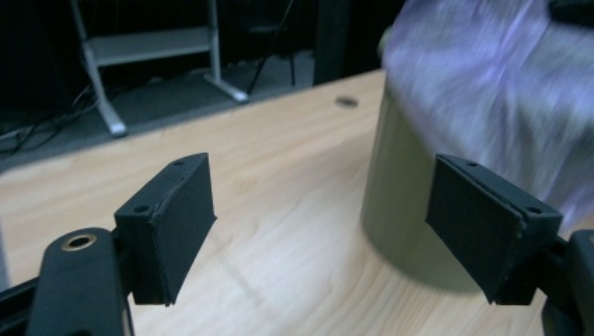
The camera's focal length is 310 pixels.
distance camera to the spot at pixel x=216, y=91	207.3 cm
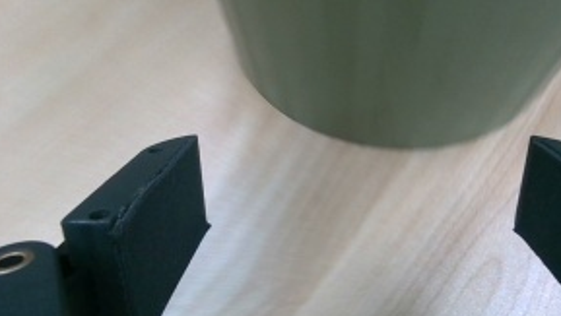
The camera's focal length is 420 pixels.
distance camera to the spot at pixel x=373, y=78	14.5 cm
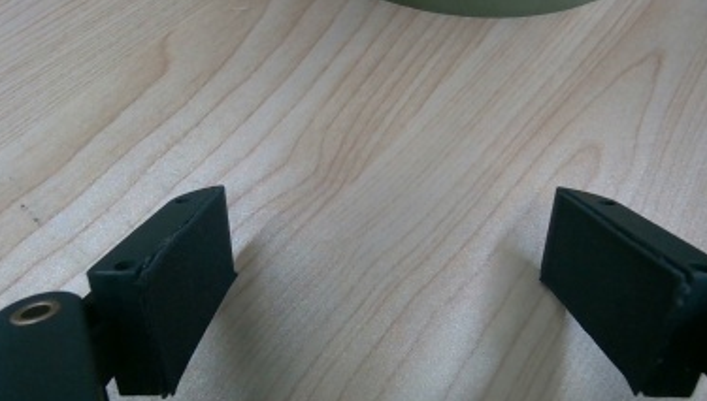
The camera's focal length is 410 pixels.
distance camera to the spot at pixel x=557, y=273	8.7 cm
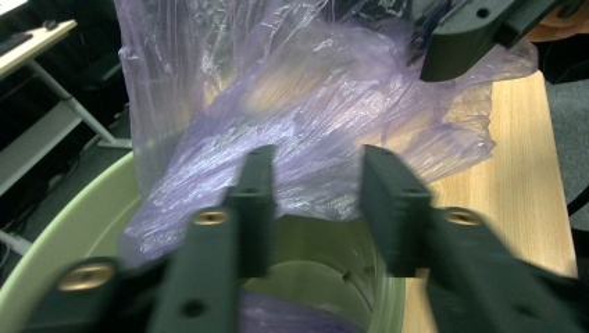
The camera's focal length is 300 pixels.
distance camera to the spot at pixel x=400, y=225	7.6 cm
